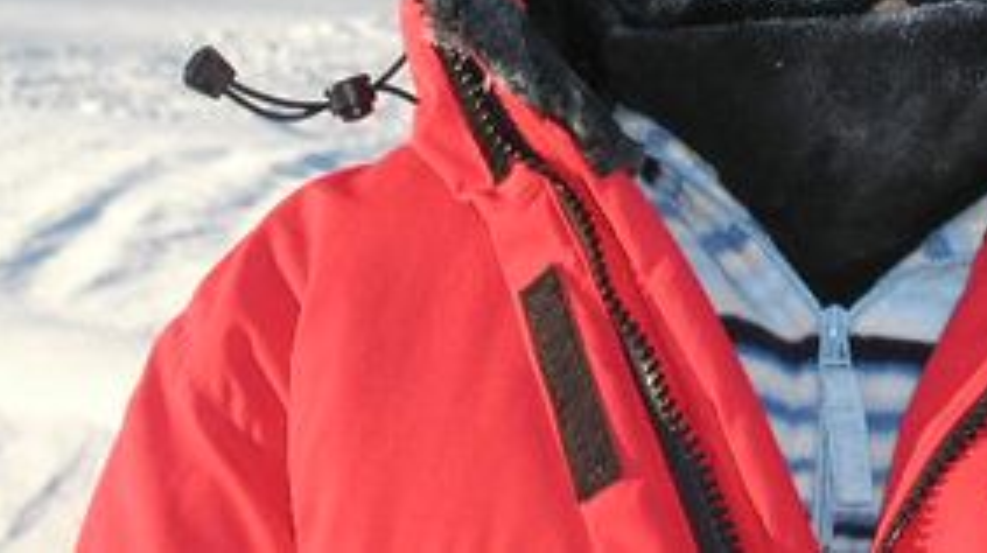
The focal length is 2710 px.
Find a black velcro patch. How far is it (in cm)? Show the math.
Position in the image: (568, 386)
Endpoints: (540, 274), (600, 488)
Span in pixels = sqrt((600 - 540)^2 + (488 - 274)^2) = 222 px
True span: about 9.1 cm
Depth = focal length * true span / span in pixels = 2710 * 9.1 / 222 = 111.1 cm
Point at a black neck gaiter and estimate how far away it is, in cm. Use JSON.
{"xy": [859, 117], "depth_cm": 114.4}
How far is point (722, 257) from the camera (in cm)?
115.9
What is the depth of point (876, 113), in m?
1.143
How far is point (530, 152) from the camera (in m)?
1.162
